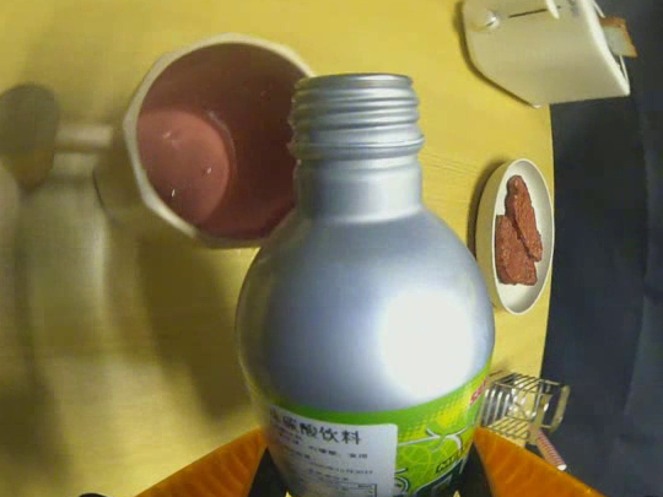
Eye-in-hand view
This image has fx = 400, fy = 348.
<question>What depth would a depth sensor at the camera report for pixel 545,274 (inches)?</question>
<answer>approx. 18.9in</answer>
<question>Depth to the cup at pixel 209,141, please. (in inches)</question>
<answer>approx. 9.1in</answer>
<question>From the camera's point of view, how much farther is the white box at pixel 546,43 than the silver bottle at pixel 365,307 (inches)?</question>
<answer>approx. 10.7in</answer>
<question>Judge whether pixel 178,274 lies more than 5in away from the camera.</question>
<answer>yes</answer>
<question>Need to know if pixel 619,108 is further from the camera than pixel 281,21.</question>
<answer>yes</answer>
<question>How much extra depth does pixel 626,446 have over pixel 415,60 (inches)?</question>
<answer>approx. 5.7in</answer>
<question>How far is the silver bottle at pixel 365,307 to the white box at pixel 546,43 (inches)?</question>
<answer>approx. 17.8in</answer>
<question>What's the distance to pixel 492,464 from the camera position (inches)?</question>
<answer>approx. 4.0in</answer>
